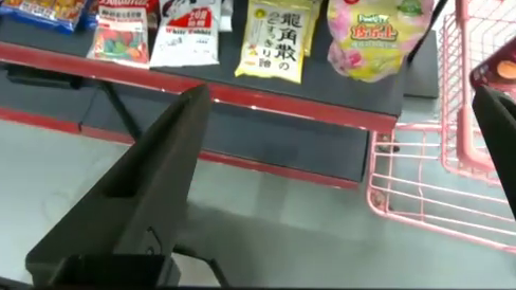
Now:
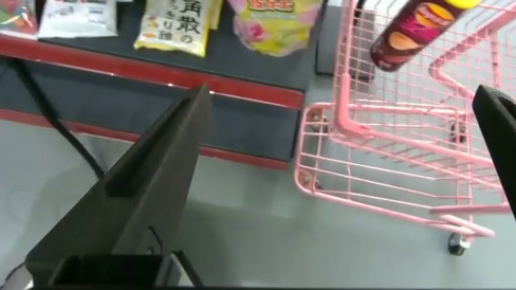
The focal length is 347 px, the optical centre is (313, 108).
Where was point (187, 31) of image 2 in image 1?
[284, 58]
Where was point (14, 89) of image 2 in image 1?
[104, 110]
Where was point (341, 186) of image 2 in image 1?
[413, 208]
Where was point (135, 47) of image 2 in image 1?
[236, 74]
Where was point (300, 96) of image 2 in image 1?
[391, 121]
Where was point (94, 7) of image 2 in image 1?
[200, 38]
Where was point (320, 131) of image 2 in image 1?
[391, 152]
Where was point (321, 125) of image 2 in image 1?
[391, 146]
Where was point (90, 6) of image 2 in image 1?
[197, 37]
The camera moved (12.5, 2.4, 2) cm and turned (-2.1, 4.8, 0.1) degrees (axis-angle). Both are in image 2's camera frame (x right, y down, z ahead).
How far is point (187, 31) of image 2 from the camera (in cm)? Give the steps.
Match in image 1: (284, 58)
Lens distortion: small
With the camera's turn undone = (284, 58) rotated by (2.1, -4.8, -0.1) degrees = (254, 44)
Shift in x = 254 - 187 = 67 px
Pixels from centre = 254 - 313 = -59 px
Depth = (focal length * move right - pixels from centre * move ahead) / shift = (347 * 12.5 - (-59) * 2) / 67 = (4337.5 - (-118)) / 67 = 4455.5 / 67 = 66.5 cm
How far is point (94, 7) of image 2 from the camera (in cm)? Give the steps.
Match in image 1: (200, 38)
Lens distortion: small
With the camera's turn undone = (200, 38) rotated by (2.1, -4.8, -0.1) degrees = (166, 22)
Shift in x = 166 - 94 = 72 px
Pixels from centre = 166 - 313 = -147 px
Depth = (focal length * move right - pixels from centre * move ahead) / shift = (347 * 12.5 - (-147) * 2) / 72 = (4337.5 - (-294)) / 72 = 4631.5 / 72 = 64.3 cm
